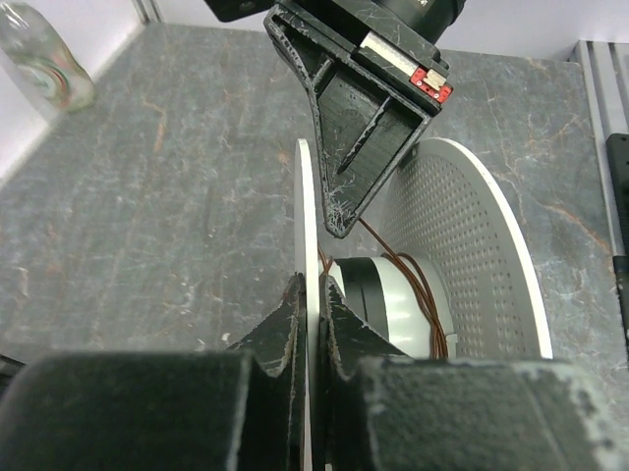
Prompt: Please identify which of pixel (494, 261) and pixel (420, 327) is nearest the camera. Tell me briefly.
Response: Pixel (494, 261).

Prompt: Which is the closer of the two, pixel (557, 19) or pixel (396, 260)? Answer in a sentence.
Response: Pixel (396, 260) sits closer.

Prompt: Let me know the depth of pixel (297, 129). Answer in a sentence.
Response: It's 507 mm away.

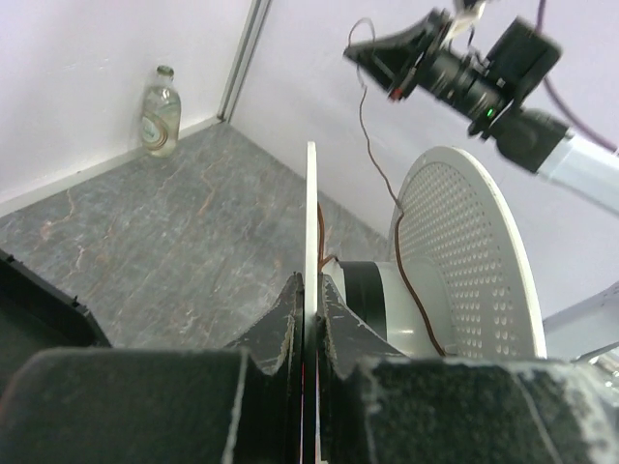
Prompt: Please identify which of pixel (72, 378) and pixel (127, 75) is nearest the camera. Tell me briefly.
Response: Pixel (72, 378).

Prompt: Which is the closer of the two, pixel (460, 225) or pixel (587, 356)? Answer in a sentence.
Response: Pixel (460, 225) sits closer.

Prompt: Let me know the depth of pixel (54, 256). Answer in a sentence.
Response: It's 526 mm away.

